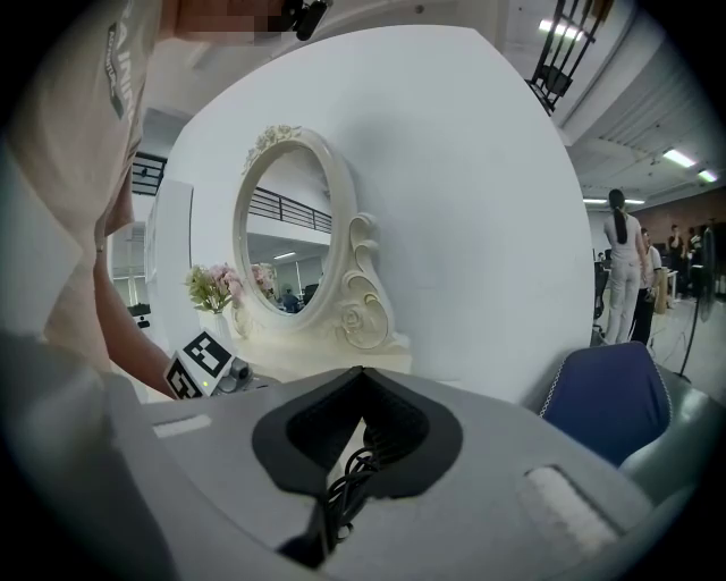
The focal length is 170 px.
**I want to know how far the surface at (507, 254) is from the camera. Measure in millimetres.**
310

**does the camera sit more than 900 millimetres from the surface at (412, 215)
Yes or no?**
No

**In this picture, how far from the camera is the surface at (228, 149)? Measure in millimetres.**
639

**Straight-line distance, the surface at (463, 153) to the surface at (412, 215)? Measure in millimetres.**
203

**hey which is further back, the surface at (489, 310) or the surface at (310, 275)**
surface at (310, 275)

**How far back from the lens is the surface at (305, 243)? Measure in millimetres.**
496

